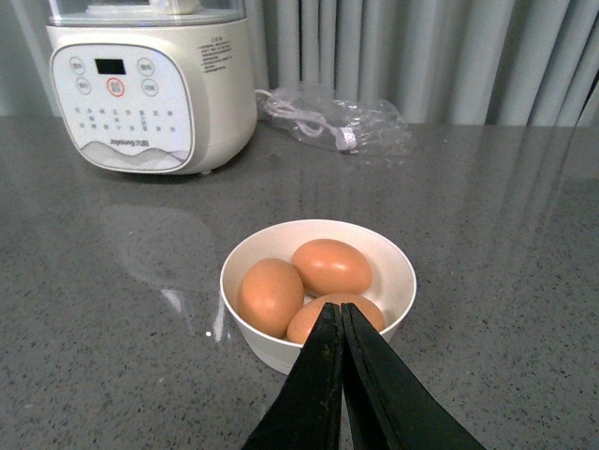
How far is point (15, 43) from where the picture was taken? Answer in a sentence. Measured from the camera, point (15, 43) is 25.2 inches away.
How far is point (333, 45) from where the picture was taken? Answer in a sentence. Measured from the camera, point (333, 45) is 23.1 inches away.
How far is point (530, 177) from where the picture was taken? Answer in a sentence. Measured from the camera, point (530, 177) is 17.9 inches away.
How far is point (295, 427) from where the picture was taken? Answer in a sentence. Measured from the camera, point (295, 427) is 2.4 inches away.
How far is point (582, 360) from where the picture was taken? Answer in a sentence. Measured from the camera, point (582, 360) is 9.0 inches away.
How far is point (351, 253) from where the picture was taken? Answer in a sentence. Measured from the camera, point (351, 253) is 10.0 inches away.
